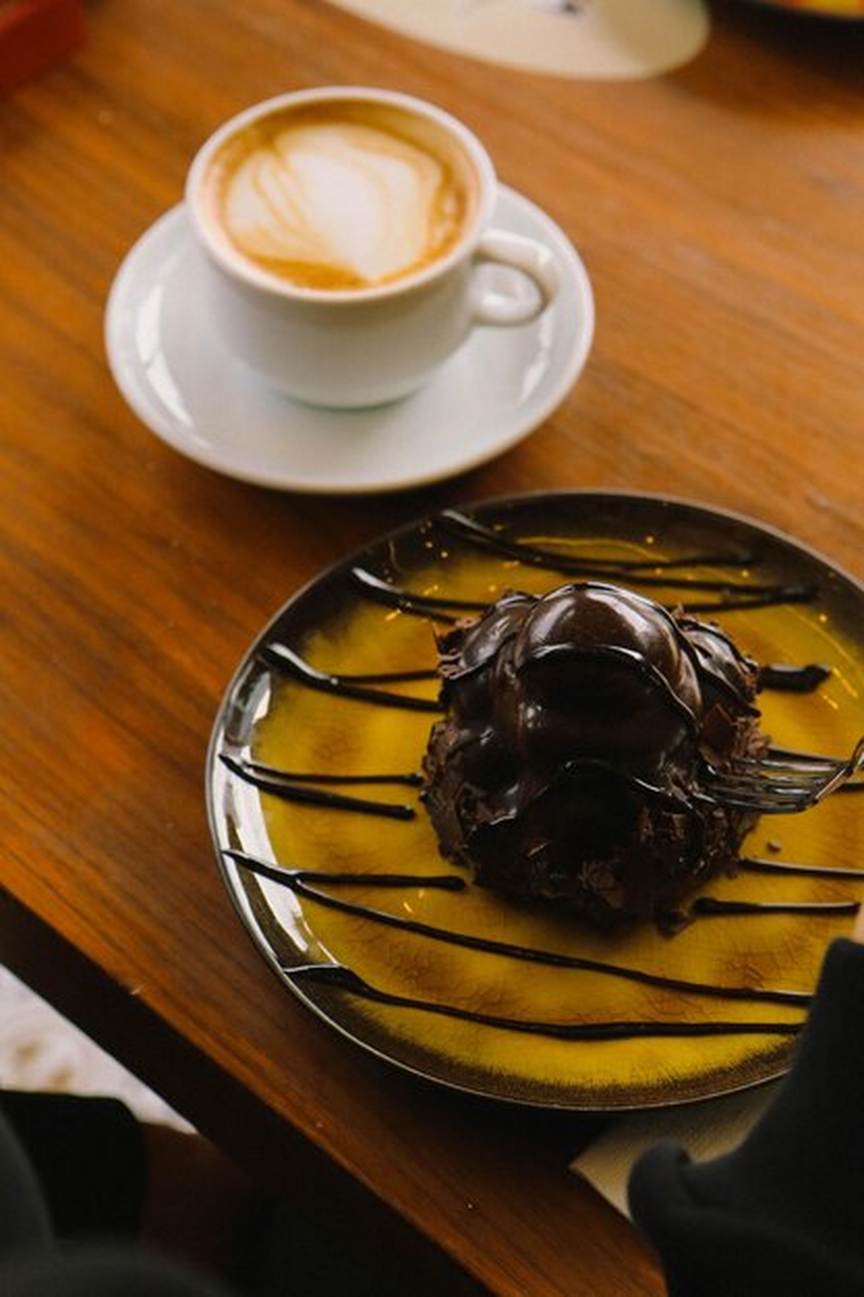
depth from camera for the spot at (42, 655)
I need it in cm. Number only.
72.9
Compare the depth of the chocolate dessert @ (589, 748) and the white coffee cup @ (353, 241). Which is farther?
white coffee cup
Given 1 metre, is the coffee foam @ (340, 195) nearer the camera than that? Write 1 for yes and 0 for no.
1
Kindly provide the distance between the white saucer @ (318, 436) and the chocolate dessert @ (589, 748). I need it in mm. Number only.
196
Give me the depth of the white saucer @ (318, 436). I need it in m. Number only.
0.768
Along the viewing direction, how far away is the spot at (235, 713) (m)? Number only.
0.676
